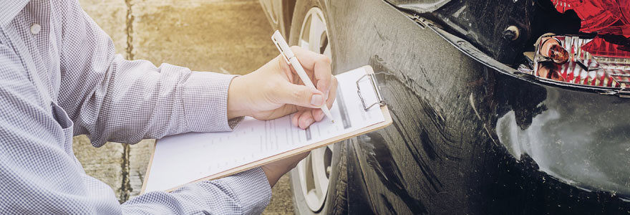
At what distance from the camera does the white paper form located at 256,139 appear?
0.942 m.
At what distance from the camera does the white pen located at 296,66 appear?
0.928 m.
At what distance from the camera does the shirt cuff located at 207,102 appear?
0.969 m.
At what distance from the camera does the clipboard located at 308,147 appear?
0.894 m.
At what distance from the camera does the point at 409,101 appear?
0.859 m.
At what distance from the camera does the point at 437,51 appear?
0.831 m.
